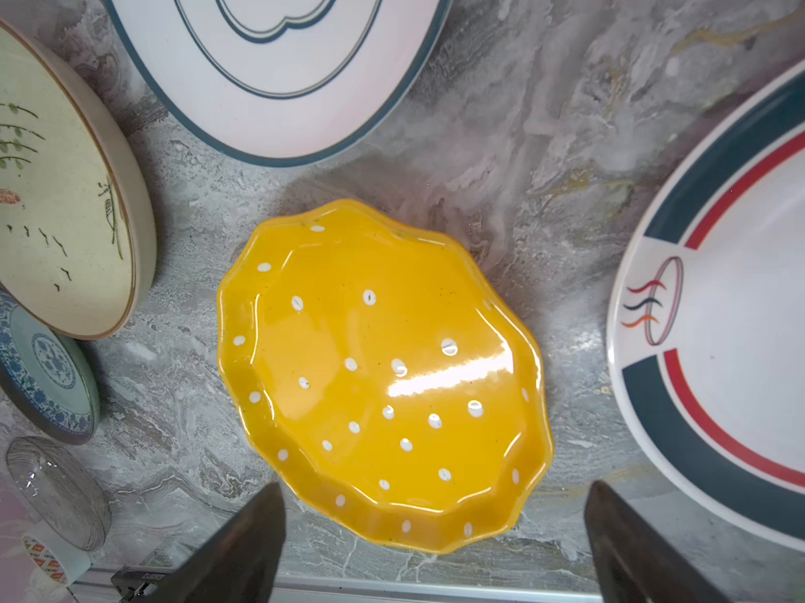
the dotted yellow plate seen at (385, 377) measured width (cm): 19.2
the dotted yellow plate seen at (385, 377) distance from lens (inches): 7.7
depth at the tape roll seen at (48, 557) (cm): 46.2
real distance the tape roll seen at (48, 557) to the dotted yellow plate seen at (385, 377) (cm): 61.7
